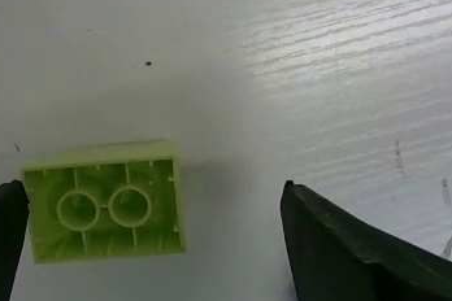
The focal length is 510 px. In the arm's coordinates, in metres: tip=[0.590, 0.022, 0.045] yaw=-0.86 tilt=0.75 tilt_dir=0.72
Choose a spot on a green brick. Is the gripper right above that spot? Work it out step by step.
Green brick: at (105, 201)
Spot straight below the gripper: (153, 188)
Gap right in the image: about -0.015 m
Gap up in the image: about -0.005 m
Image right, in the arm's axes = (cos(yaw), sin(yaw)) = (cos(-0.86), sin(-0.86)) = (0.652, -0.758)
Image up, in the arm's axes = (-sin(yaw), cos(yaw)) = (0.758, 0.652)
Move = gap right * image right + gap up * image up = -0.015 * (0.652, -0.758) + (-0.005) * (0.758, 0.652) = (-0.014, 0.008) m
Goal = tip + move = (0.590, 0.022) + (-0.014, 0.008) = (0.576, 0.030) m
Distance to move = sqrt((-0.014)^2 + 0.008^2) = 0.016 m
Lined up (within 0.02 m)? 0.016 < 0.02, so yes
